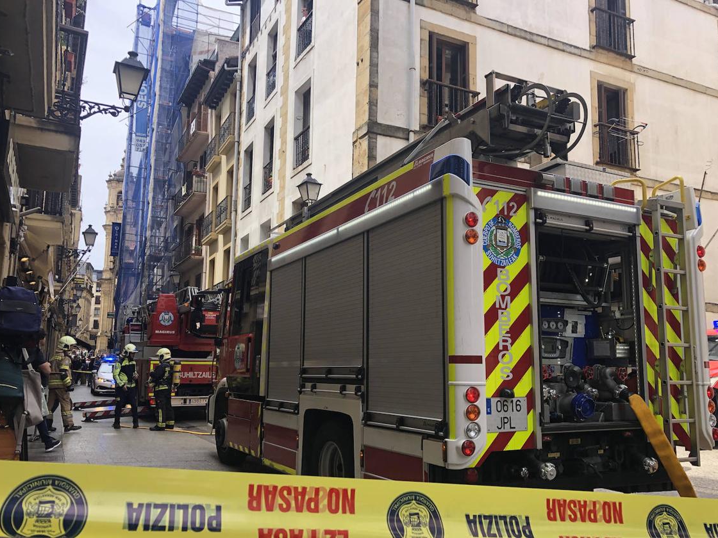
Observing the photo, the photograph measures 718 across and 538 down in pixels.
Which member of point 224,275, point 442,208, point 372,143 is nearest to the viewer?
point 442,208

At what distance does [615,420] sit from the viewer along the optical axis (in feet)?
16.8

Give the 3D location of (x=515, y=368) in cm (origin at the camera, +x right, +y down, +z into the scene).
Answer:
(111, 71, 469)

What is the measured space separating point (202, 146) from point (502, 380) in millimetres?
29097

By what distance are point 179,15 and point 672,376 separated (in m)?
42.9

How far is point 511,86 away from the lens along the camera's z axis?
18.4ft

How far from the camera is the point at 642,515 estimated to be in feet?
13.2

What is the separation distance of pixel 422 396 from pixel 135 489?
1.97 metres

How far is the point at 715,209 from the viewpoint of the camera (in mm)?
18332

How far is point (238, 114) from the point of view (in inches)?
980

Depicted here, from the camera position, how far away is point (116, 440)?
11507mm

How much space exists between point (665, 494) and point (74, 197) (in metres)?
34.0

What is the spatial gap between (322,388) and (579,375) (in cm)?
220

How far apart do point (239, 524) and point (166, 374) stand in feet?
36.2

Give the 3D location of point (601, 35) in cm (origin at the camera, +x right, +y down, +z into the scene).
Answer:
(637, -613, 1732)

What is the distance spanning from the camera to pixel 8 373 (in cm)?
513

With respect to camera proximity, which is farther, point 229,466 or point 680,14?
point 680,14

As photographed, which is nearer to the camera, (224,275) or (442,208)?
(442,208)

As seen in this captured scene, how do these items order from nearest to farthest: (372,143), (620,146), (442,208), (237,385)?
(442,208), (237,385), (372,143), (620,146)

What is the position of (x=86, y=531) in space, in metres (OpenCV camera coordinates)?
(-1.34, 1.30, 3.26)

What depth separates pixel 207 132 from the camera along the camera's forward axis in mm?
30049

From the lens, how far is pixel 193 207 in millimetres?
31937

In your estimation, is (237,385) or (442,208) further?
(237,385)
